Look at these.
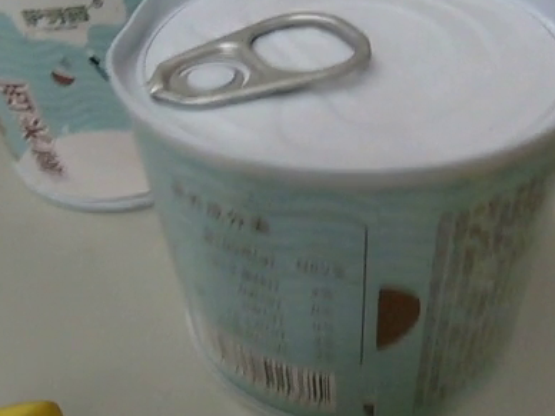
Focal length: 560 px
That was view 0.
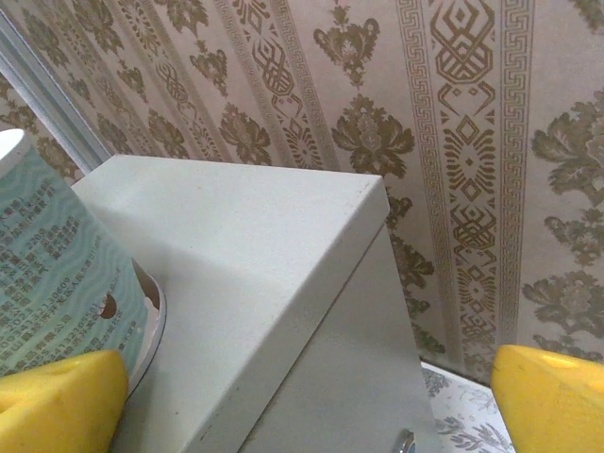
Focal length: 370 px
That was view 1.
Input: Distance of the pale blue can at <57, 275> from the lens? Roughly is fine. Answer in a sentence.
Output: The camera is 8 centimeters from the pale blue can at <57, 275>.
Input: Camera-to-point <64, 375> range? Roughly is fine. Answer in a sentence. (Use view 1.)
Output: Point <64, 375> sits about 8 centimeters away.
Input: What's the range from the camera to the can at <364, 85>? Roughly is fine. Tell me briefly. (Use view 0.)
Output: 8 centimeters.
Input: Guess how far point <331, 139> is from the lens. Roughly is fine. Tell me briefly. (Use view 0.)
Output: Approximately 7 centimeters.
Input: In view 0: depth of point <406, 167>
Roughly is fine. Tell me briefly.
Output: About 6 centimeters.
